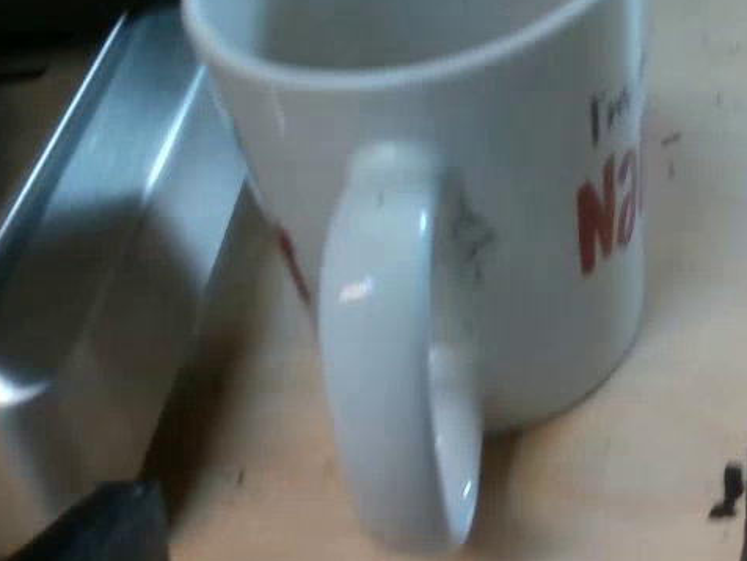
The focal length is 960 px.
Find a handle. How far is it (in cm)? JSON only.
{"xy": [394, 296], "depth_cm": 13.9}
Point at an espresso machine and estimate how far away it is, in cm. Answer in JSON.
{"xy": [91, 194], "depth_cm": 20.5}
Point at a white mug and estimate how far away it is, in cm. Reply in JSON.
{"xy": [429, 76], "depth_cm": 14.5}
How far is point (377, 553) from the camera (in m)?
0.201
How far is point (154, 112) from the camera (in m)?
0.223
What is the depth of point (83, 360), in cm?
18.4
